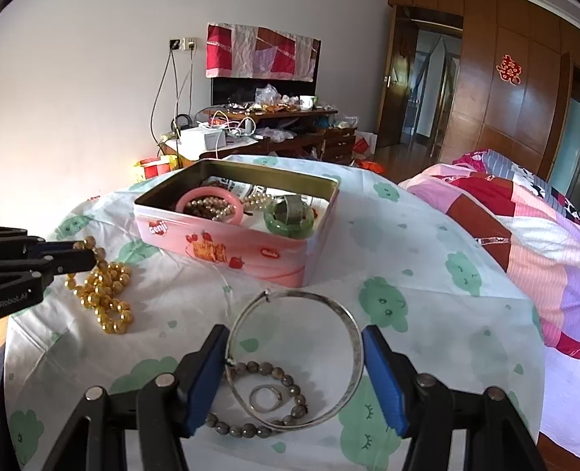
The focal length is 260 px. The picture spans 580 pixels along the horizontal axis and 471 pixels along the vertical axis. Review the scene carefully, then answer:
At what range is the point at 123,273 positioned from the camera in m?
0.201

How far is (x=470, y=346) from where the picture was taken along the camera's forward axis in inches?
6.41

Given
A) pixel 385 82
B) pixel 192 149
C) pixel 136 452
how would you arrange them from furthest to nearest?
pixel 385 82 > pixel 192 149 > pixel 136 452

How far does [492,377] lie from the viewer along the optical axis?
13.4 cm

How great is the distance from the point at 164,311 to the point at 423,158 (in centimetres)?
392.1

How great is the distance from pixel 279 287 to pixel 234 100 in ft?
5.214

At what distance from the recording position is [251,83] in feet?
4.759

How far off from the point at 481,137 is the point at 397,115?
1353 millimetres

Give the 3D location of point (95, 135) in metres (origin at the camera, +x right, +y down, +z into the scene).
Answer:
(-1.053, -0.581, 1.033)

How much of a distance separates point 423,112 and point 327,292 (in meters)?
5.017

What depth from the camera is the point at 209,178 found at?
14.38 inches

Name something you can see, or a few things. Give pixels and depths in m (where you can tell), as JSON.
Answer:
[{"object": "patchwork quilt", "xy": [532, 237]}, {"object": "gold bead necklace", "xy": [103, 288]}, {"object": "pink Genji tin", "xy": [225, 246], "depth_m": 0.218}, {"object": "grey bead bracelet", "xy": [247, 430]}, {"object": "silver bangle", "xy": [301, 355]}]

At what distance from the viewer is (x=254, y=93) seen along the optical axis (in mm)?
1520

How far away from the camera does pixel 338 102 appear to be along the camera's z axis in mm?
2285

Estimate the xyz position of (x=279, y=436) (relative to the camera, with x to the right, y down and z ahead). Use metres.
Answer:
(-0.006, 0.115, 0.115)

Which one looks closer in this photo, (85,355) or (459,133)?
(85,355)

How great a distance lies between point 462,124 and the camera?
2.246 meters

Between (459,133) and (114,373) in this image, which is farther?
(459,133)
